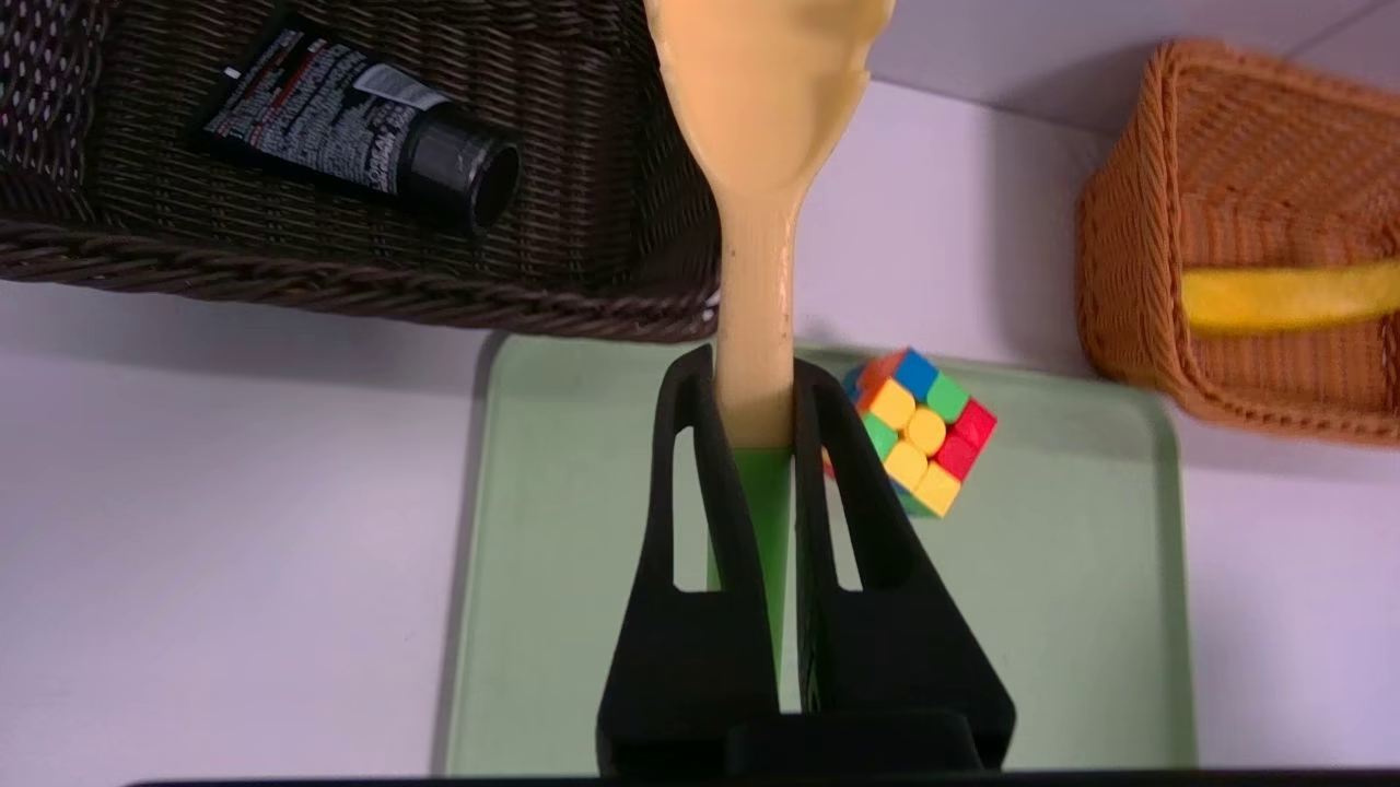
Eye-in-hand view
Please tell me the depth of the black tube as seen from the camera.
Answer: approx. 28.0 cm
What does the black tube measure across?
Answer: approx. 5.7 cm
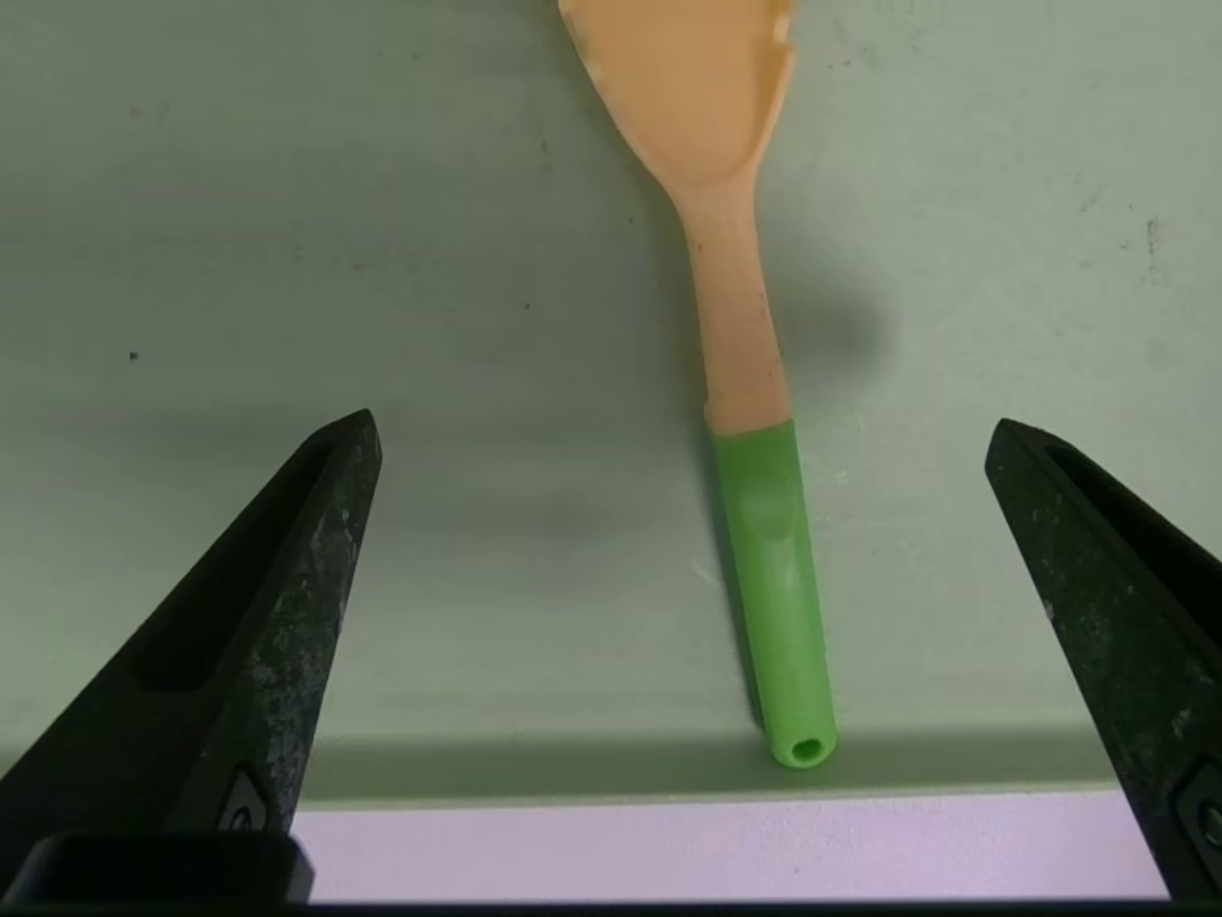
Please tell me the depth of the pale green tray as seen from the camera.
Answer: approx. 13.5 cm
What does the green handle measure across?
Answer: approx. 1.4 cm
